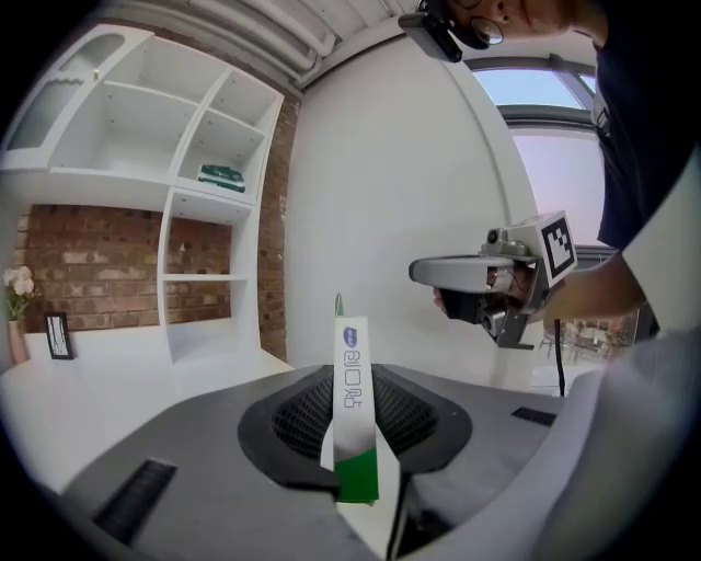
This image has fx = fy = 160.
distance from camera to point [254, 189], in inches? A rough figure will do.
20 in
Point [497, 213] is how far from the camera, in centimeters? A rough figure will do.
39 cm
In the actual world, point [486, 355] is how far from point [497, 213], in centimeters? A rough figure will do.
45 cm
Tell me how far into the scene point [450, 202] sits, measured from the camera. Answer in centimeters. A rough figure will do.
48 cm
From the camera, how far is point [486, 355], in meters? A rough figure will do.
0.42 m
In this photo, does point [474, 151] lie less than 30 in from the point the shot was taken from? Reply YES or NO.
YES
